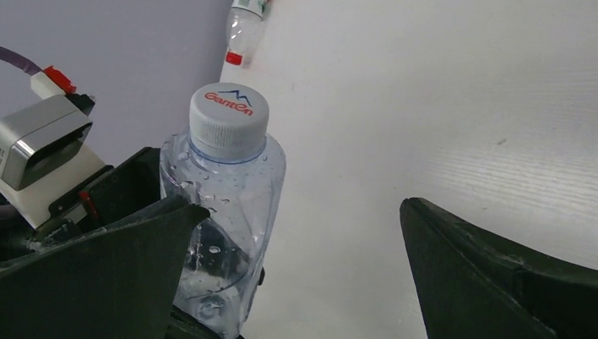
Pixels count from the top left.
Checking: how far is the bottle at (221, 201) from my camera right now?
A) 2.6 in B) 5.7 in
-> B
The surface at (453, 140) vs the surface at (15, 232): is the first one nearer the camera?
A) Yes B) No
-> B
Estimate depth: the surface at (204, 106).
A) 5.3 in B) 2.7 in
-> A
